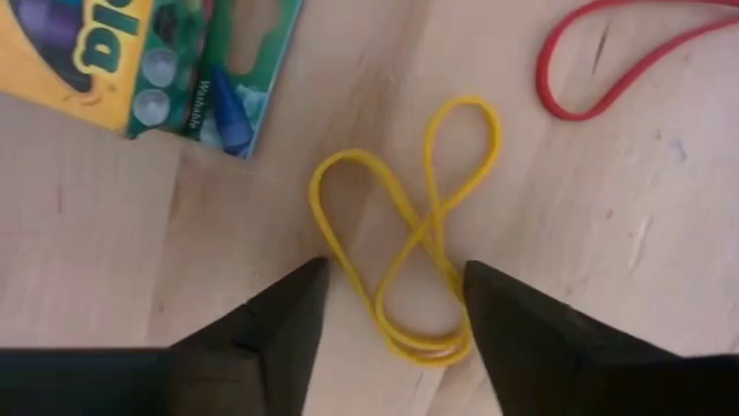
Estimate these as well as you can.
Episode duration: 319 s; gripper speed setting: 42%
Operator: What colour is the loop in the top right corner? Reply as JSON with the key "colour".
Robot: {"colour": "red"}
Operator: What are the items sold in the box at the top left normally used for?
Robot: They are normally used for drawing and colouring.
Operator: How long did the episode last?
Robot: The episode lasted 319 seconds.
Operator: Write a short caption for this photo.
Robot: Gripper reaching for a looped band on a table
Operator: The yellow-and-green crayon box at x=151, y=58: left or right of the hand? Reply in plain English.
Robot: The yellow-and-green crayon box at x=151, y=58 lies to the gripper's left.
